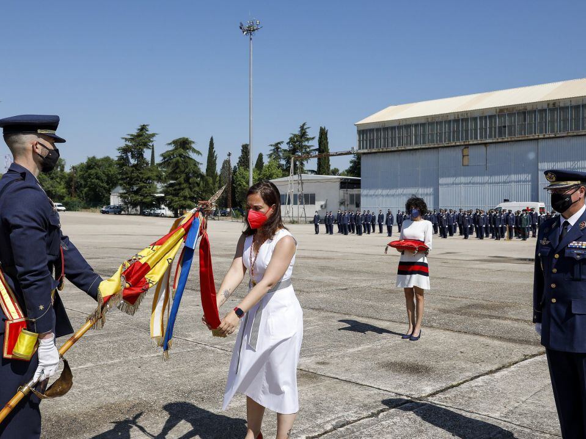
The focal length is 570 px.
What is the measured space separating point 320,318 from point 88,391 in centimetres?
419

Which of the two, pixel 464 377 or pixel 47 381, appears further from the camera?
pixel 464 377

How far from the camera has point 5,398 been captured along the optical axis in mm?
2831

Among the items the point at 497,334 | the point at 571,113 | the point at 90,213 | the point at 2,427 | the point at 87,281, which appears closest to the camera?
the point at 2,427

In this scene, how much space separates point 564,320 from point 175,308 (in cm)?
253

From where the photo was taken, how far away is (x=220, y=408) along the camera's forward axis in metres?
4.75

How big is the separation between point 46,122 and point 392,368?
436 centimetres

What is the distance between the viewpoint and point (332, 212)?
65142 mm

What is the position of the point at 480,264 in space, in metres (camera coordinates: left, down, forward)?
(-6.04, 1.44, 18.41)

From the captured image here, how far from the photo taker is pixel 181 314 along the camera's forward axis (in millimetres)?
8681

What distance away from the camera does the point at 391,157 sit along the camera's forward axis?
188 ft

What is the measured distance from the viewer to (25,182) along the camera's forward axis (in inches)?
114

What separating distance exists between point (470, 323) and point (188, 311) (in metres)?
4.29

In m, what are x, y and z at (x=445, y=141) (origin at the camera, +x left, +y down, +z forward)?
(-14.30, -7.26, 53.55)

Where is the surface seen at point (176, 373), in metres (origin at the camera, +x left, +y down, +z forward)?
(1.16, 1.54, 5.69)

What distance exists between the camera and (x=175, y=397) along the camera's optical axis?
4973 mm

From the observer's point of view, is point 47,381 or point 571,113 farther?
point 571,113

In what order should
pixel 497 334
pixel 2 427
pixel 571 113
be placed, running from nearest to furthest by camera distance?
pixel 2 427 < pixel 497 334 < pixel 571 113

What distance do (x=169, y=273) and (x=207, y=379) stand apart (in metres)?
2.01

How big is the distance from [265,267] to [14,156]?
5.39 feet

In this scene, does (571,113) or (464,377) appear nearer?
(464,377)

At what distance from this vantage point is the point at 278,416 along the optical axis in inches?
147

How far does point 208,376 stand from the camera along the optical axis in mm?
5606
